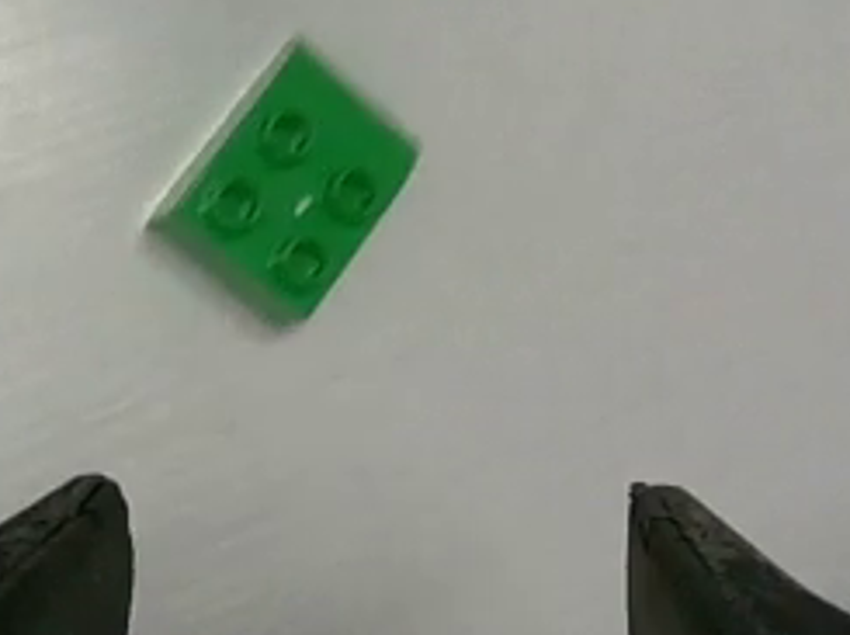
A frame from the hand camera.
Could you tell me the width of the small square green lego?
4.3 cm
